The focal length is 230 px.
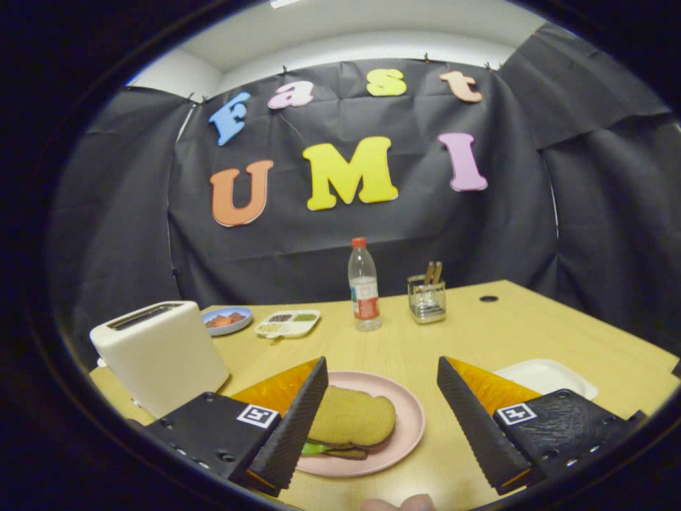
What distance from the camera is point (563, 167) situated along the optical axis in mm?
528

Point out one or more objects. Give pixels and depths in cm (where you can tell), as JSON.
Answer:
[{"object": "clear holder", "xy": [426, 299]}, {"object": "divided white dish", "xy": [288, 322], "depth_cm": 58.1}, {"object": "white tray", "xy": [545, 375], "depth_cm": 16.1}, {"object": "pink plate", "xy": [406, 406], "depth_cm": 19.9}, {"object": "white toaster", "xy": [160, 355]}, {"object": "water bottle", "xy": [364, 288]}]

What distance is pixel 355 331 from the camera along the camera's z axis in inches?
19.88

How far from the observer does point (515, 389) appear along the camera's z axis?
0.219ft

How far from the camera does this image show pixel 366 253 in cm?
49.9

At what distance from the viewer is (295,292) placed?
2.969ft

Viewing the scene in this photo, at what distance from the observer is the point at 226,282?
0.92 metres

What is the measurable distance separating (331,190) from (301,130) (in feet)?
1.22

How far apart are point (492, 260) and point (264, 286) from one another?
96.6 centimetres

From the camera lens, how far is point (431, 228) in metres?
0.83

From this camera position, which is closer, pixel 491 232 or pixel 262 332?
pixel 262 332

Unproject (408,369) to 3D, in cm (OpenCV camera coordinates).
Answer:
(9.8, 20.8, 30.9)

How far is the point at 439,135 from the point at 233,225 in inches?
38.75

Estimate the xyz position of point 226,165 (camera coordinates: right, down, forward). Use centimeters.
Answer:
(-57.4, -48.0, 91.4)

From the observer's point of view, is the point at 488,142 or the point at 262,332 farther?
the point at 488,142

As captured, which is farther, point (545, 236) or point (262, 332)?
point (545, 236)

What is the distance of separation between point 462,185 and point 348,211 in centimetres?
47.9

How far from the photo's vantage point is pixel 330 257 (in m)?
0.89
